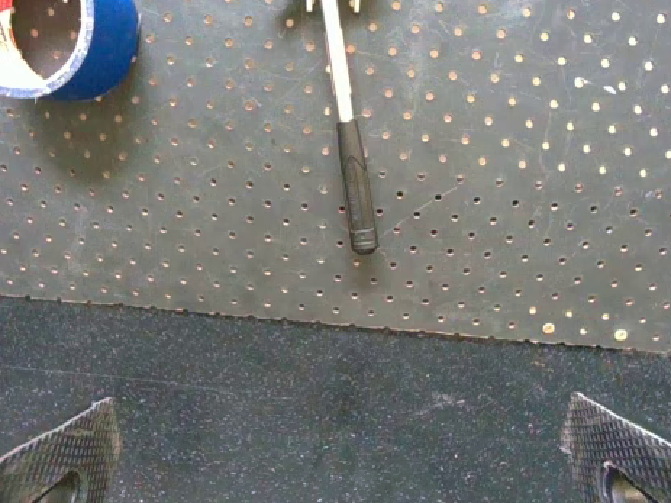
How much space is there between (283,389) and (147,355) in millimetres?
101

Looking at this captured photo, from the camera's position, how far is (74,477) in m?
0.08

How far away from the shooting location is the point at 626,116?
0.28 m

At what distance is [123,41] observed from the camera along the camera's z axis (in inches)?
11.41

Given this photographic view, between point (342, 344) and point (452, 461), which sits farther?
point (342, 344)

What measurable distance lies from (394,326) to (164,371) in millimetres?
165

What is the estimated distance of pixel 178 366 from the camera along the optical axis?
0.32 m

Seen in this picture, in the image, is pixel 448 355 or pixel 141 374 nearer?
pixel 141 374

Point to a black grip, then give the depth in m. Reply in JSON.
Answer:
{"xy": [348, 129], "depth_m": 0.304}

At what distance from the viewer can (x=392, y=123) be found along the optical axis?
303 mm

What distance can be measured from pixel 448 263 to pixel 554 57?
14.3 cm

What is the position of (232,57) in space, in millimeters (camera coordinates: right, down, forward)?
(-64, -121, 299)

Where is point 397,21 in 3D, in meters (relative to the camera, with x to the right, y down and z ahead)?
(0.037, -0.136, 0.281)

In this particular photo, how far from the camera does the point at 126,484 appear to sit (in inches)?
9.71

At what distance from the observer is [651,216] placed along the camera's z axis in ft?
1.00

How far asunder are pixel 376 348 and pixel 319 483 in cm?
11.4

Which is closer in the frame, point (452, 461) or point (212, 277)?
point (452, 461)

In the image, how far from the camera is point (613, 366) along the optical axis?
13.08 inches
